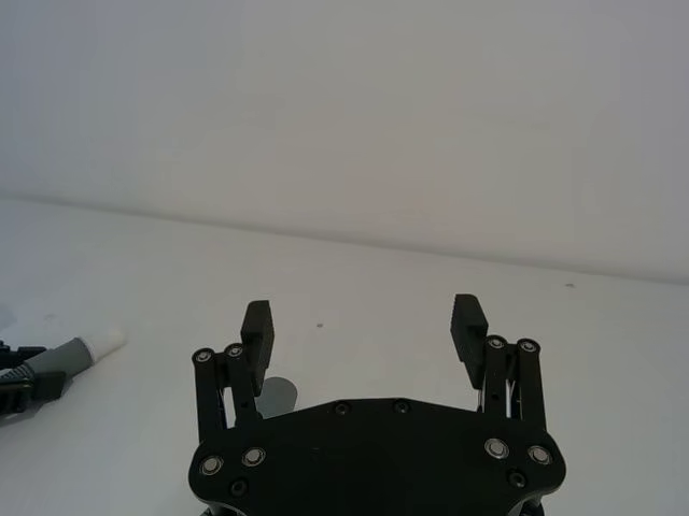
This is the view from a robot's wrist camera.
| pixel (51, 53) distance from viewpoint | 51.0 centimeters |
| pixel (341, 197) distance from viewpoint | 50.8 centimeters |
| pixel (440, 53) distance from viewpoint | 39.8 centimeters |
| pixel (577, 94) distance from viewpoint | 38.6 centimeters |
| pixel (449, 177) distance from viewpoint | 46.0 centimeters |
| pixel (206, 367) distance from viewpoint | 14.5 centimeters |
